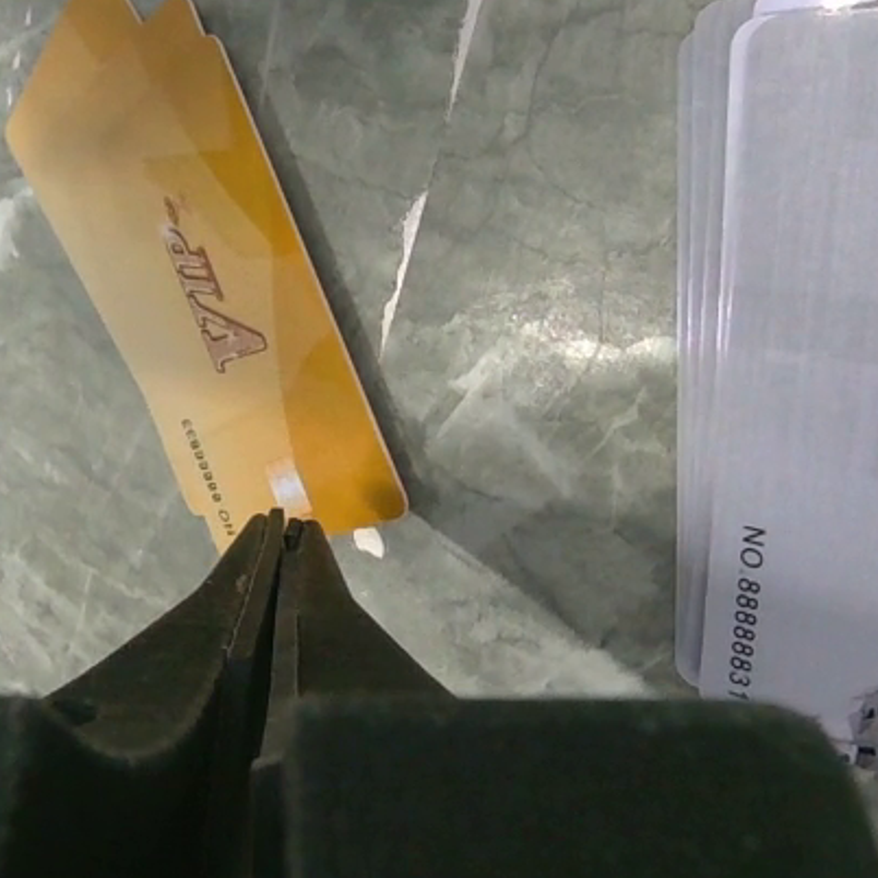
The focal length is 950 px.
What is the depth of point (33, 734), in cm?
3.5
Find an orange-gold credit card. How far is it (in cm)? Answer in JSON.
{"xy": [145, 164], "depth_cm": 17.5}
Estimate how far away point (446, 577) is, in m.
0.158
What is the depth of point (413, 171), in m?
0.140
